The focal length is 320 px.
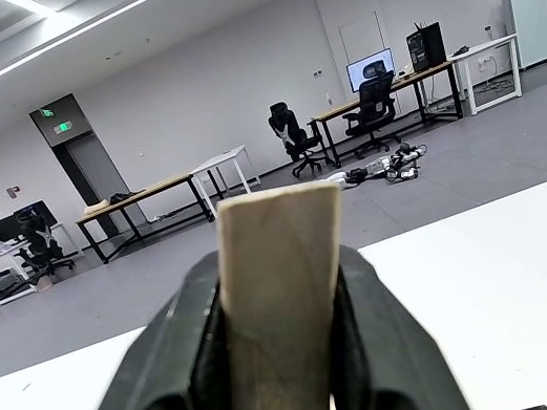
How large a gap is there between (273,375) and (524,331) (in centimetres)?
30.7

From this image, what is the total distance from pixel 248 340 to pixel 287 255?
20 mm

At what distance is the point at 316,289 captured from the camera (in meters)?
0.064

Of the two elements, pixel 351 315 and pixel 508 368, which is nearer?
pixel 351 315

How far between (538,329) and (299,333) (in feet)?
1.013

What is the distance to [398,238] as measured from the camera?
18.64 inches

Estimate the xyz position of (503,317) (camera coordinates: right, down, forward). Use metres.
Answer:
(0.219, 0.107, 0.287)

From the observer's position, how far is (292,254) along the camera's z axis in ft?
0.205

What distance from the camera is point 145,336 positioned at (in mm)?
63

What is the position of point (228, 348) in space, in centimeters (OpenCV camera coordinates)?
(-0.9, 3.0, 6.6)

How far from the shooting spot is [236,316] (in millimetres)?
64

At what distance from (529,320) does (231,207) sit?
0.336 m

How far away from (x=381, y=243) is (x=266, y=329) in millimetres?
451

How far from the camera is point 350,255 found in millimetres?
74

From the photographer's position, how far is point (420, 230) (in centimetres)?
47.0

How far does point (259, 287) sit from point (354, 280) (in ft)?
0.068

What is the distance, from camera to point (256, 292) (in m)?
0.063

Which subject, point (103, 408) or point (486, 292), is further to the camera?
point (486, 292)

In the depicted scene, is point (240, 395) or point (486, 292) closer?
point (240, 395)

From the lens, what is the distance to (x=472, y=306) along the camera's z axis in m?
0.314

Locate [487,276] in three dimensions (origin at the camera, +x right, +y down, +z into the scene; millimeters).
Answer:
(240, 80, 340)
